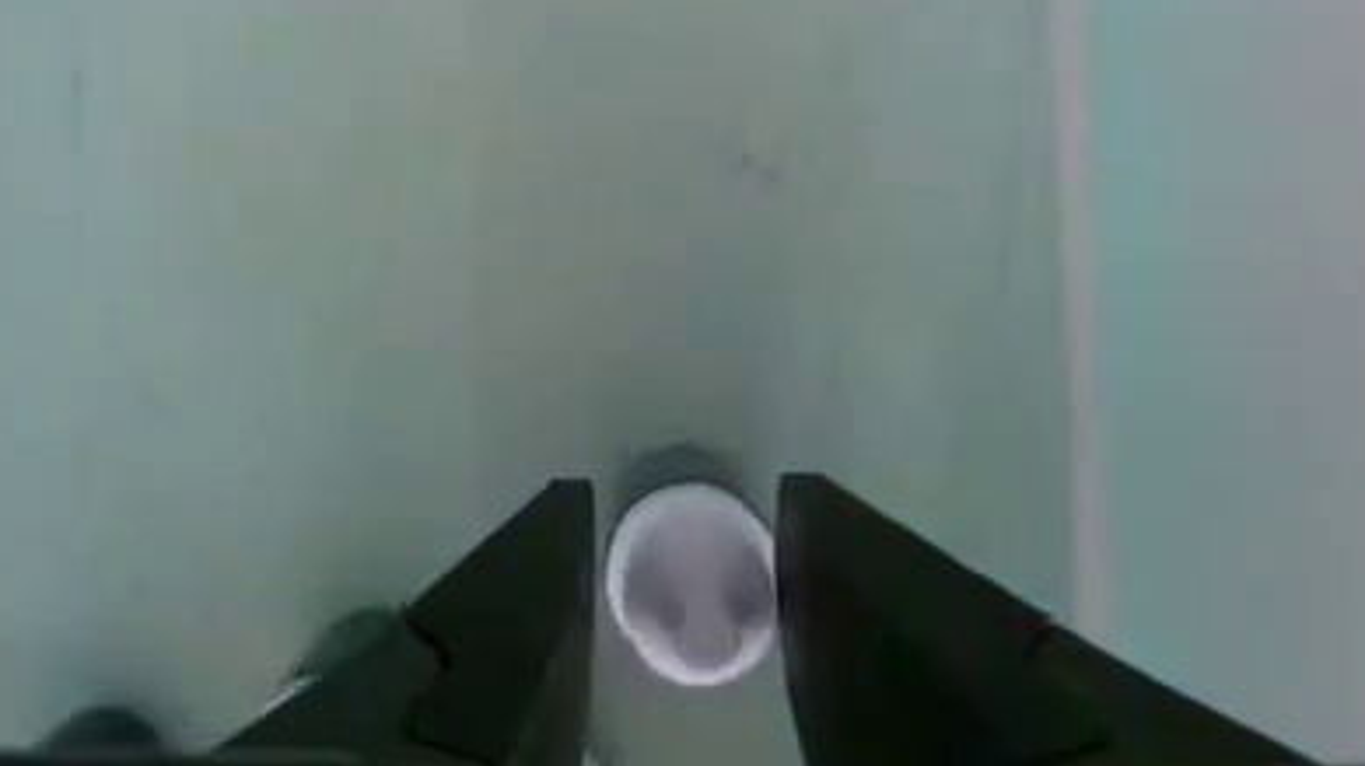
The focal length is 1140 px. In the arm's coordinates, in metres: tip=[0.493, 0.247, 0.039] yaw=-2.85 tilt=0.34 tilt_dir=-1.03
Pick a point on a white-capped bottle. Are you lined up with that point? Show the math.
White-capped bottle: at (687, 578)
Spot straight below the gripper: (688, 515)
Gap right in the picture ≈ 0.000 m
Gap up in the picture ≈ -0.005 m
Picture right, in the arm's axes = (cos(yaw), sin(yaw)) = (cos(-2.85), sin(-2.85)) = (-0.958, -0.287)
Picture up, in the arm's axes = (-sin(yaw), cos(yaw)) = (0.287, -0.958)
Move = gap right × picture right + gap up × picture up = 0.000 × (-0.958, -0.287) + (-0.005) × (0.287, -0.958) = (-0.001, 0.005) m
New position = tip + move = (0.493, 0.247) + (-0.001, 0.005) = (0.492, 0.252) m
Length of the move = √((-0.001)² + 0.005²) = 0.005 m
Lined up (within 0.02 m)? 0.005 < 0.02, so yes
